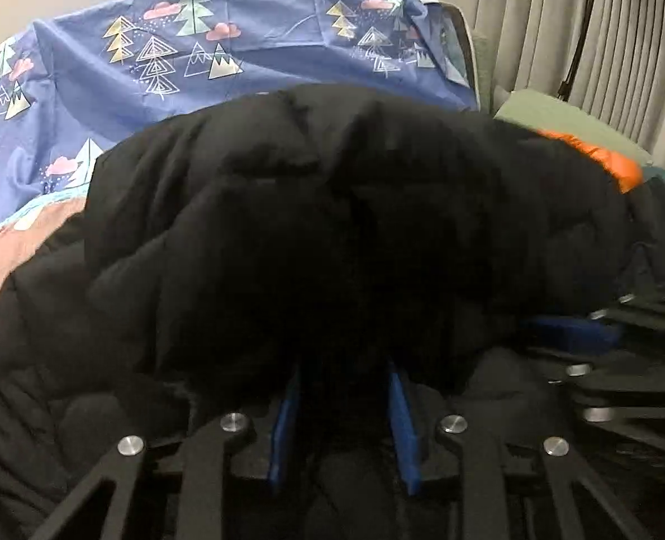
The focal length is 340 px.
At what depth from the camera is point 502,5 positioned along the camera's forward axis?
1.030 meters

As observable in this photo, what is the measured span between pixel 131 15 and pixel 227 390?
94.8 centimetres

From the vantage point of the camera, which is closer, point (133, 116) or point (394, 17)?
point (133, 116)

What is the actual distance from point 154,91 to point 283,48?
1.112ft

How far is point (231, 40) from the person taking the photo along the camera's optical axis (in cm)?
69.4

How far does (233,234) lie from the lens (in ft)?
0.311

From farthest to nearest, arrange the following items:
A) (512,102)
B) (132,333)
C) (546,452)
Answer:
(512,102) → (132,333) → (546,452)

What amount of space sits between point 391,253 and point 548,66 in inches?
56.06

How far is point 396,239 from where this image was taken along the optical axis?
4.51 inches

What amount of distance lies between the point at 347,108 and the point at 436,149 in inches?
1.40

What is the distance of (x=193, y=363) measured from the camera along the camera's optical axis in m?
0.098

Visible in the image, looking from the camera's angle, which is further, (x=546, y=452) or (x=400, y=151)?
(x=400, y=151)

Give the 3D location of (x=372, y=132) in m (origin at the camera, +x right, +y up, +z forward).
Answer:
(0.013, 0.046, 0.109)

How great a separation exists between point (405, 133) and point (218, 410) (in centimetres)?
11.0

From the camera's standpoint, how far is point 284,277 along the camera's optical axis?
0.102 metres

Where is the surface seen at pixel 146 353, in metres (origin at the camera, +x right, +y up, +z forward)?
(-0.061, -0.027, 0.099)

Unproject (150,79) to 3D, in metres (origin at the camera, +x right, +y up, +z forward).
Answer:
(-0.425, 0.441, 0.633)

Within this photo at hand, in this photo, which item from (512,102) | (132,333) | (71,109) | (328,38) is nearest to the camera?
(132,333)

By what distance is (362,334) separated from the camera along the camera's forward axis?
0.371 feet

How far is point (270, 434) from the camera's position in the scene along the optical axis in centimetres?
7.8

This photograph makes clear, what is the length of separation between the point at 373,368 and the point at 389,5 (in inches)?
44.49

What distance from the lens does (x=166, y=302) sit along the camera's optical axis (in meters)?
0.095
